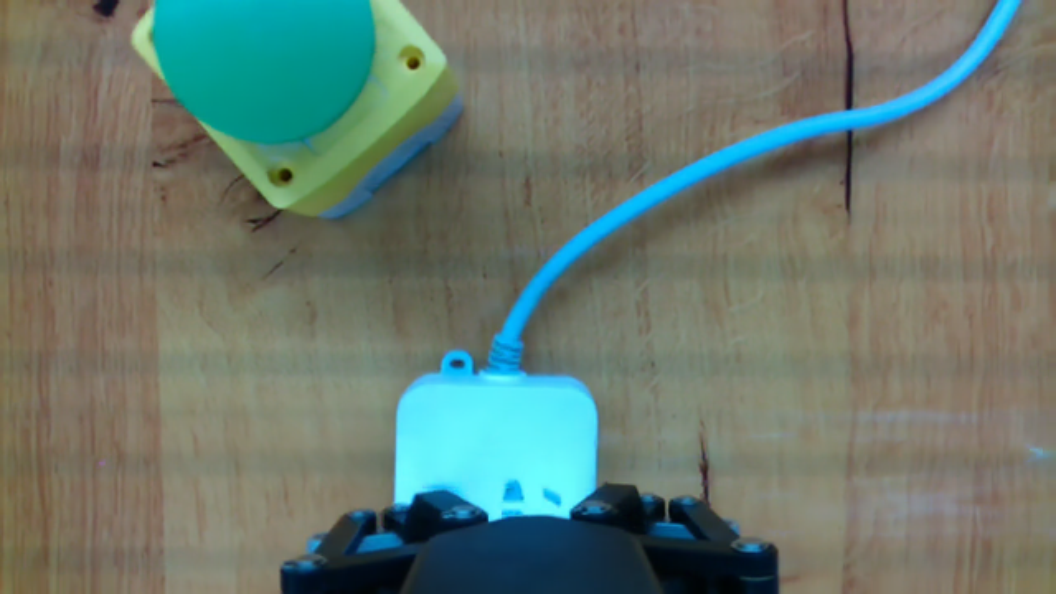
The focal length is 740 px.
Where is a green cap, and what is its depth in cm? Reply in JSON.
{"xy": [266, 60], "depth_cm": 20.4}
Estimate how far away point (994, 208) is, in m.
0.299
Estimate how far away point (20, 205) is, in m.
0.289
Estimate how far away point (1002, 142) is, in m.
0.298
